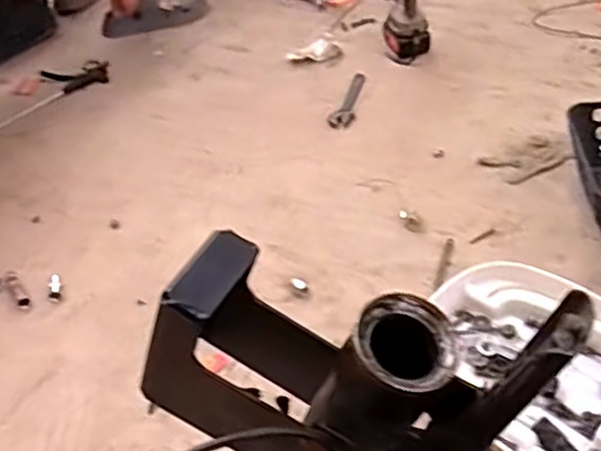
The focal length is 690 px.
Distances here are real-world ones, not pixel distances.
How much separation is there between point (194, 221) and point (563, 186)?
68.5cm

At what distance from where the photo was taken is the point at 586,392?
895 millimetres

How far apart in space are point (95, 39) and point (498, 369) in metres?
1.463

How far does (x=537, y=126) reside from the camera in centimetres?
136.9

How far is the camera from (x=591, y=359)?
0.935 metres

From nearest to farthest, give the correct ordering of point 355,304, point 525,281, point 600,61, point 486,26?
point 525,281, point 355,304, point 600,61, point 486,26

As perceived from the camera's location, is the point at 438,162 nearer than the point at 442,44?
Yes

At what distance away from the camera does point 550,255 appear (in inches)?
42.75

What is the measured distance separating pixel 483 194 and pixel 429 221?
13.0cm

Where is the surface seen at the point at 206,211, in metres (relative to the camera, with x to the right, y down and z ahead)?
(-0.176, -0.027, 1.306)

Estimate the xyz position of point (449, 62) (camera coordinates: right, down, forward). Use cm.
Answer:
(35.4, -38.5, 161.3)

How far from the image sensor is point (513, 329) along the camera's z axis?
967 mm

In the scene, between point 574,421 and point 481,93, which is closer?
point 574,421

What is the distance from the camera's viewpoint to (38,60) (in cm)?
190.2

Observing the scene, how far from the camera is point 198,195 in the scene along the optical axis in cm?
134.8

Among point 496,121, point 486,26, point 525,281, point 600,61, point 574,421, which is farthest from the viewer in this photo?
point 486,26

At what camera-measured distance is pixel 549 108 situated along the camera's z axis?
140.4 centimetres

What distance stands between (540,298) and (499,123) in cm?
53.3

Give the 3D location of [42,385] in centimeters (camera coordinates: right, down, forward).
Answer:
(-38.1, 23.7, 103.4)

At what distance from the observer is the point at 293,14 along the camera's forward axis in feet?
6.300

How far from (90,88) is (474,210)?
1030 mm

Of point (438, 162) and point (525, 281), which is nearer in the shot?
point (525, 281)

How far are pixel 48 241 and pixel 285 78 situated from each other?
0.689m
